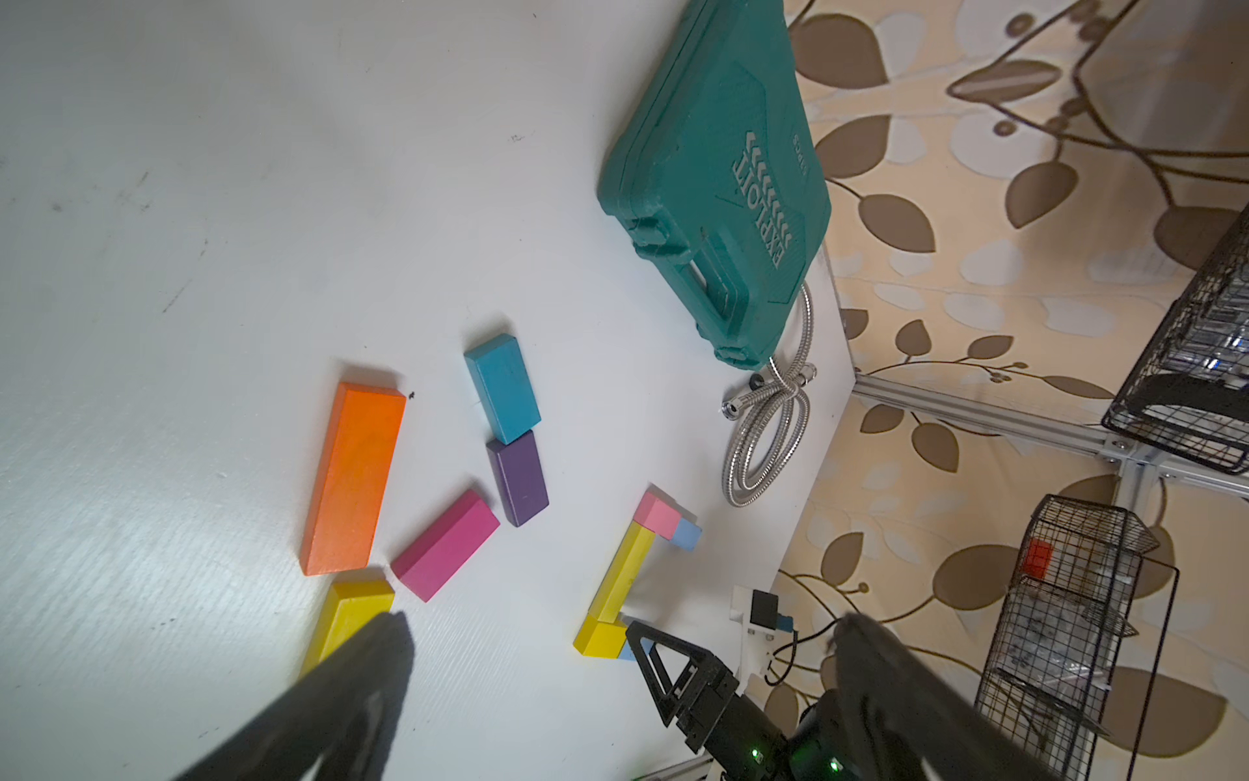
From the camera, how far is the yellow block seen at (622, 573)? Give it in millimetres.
410 millimetres
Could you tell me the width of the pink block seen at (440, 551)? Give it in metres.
0.030 metres
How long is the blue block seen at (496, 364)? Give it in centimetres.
6.2 centimetres
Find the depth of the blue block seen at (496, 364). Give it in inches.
10.3 inches
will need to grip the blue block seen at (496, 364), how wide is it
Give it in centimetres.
3.1 centimetres
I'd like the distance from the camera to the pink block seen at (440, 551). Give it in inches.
10.3 inches
